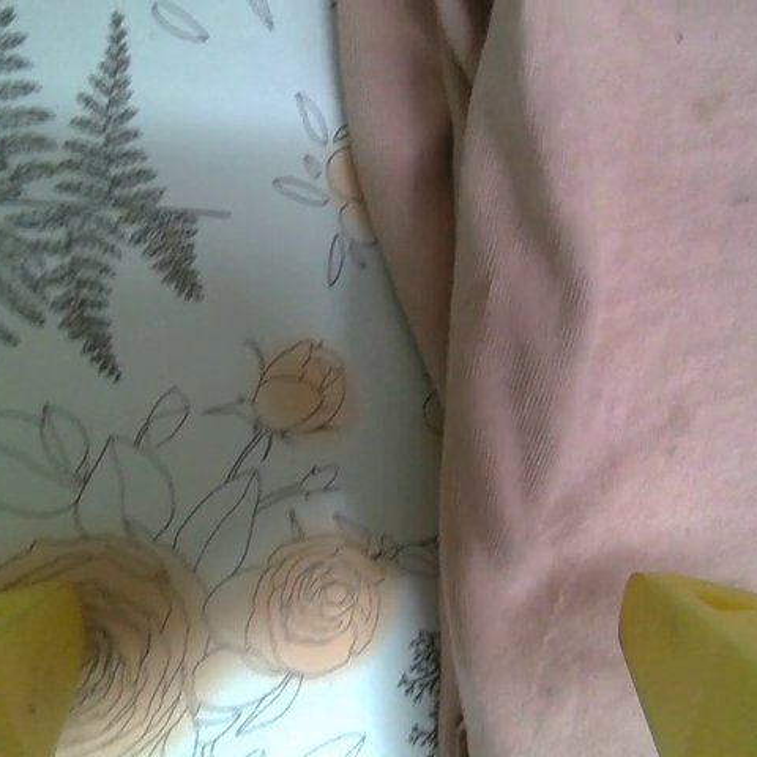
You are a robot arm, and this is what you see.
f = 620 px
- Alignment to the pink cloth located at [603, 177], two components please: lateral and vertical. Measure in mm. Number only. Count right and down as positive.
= (46, -56)
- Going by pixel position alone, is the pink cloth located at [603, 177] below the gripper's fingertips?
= no
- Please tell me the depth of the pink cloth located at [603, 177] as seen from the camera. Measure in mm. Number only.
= 112
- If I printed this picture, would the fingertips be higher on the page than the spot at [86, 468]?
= no
